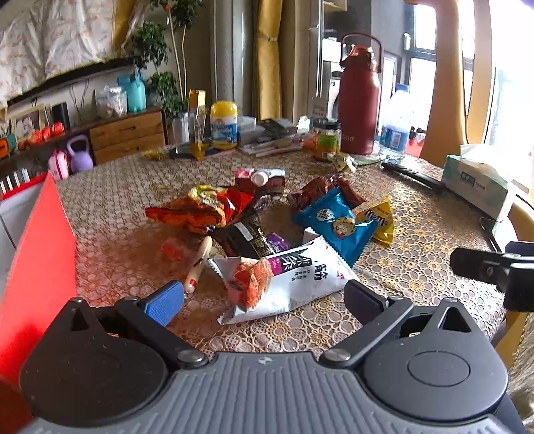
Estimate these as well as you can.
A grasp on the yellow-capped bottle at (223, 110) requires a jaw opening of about 58 millimeters.
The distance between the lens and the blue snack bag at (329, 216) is 260 millimeters.
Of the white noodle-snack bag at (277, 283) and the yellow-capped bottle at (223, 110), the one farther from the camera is the yellow-capped bottle.
